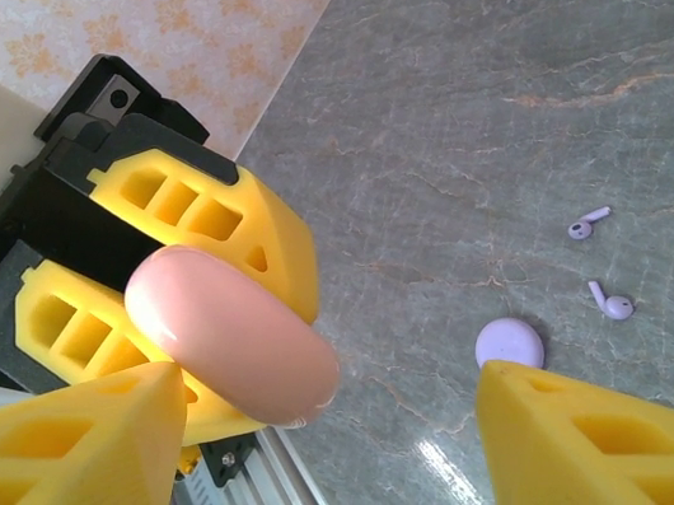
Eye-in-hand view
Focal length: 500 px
Input: Hit the lilac round disc sideways toward the farthest side edge of the frame. Which way is that, left or right?
Output: left
Input: Right or left: which direction should I push the lilac round disc to widen its gap from the photo's centre line?
Output: right
